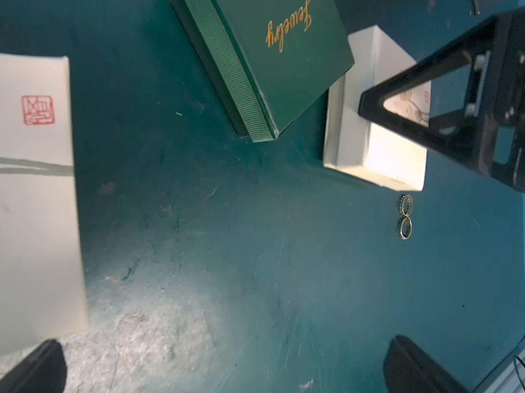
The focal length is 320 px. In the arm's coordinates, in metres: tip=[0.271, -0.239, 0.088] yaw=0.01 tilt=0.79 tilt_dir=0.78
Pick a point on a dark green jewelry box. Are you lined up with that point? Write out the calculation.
Dark green jewelry box: pixel (269, 27)
Where the gripper would land if lowered vertically: (134, 273)
Gap right in the image ≈ 0.052 m
Gap up in the image ≈ 0.111 m
Image right, in the arm's axes = (cos(yaw), sin(yaw)) = (cos(0.01), sin(0.01)) = (1.000, 0.010)
Image up, in the arm's axes = (-sin(yaw), cos(yaw)) = (-0.010, 1.000)
Move = gap right × image right + gap up × image up = 0.052 × (1.000, 0.010) + 0.111 × (-0.010, 1.000) = (0.051, 0.112) m
Target = tip + move = (0.271, -0.239) + (0.051, 0.112) = (0.322, -0.127) m
Length of the move = √(0.051² + 0.112²) = 0.123 m
Lined up (within 0.02 m)? 0.123 ≥ 0.02, so no
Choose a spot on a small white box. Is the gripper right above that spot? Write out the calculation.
Small white box: pixel (374, 147)
Where the gripper would land if lowered vertically: (134, 273)
Gap right in the image ≈ 0.137 m
Gap up in the image ≈ 0.059 m
Image right, in the arm's axes = (cos(yaw), sin(yaw)) = (cos(0.01), sin(0.01)) = (1.000, 0.010)
Image up, in the arm's axes = (-sin(yaw), cos(yaw)) = (-0.010, 1.000)
Move = gap right × image right + gap up × image up = 0.137 × (1.000, 0.010) + 0.059 × (-0.010, 1.000) = (0.136, 0.060) m
Target = tip + move = (0.271, -0.239) + (0.136, 0.060) = (0.407, -0.179) m
Length of the move = √(0.136² + 0.060²) = 0.149 m
Lined up (within 0.02 m)? 0.149 ≥ 0.02, so no
